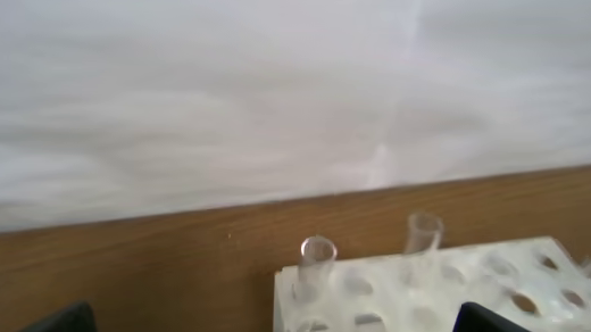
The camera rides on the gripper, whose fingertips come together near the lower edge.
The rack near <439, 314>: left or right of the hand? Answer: From what I can see, right.
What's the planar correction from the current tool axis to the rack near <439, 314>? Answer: It's 3.3 in to the right and 2.9 in down.
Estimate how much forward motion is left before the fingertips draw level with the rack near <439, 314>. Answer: About 3.2 in.
